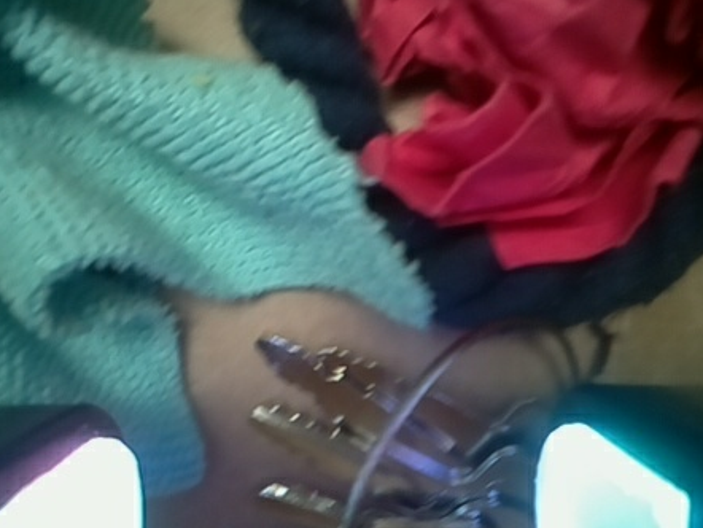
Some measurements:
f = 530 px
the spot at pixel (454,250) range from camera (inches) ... 2.8
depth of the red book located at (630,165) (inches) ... No red book in view
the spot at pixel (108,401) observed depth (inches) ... 2.9
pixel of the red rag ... (576,72)
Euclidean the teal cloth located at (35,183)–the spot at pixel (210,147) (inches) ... 0.9
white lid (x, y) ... Not found
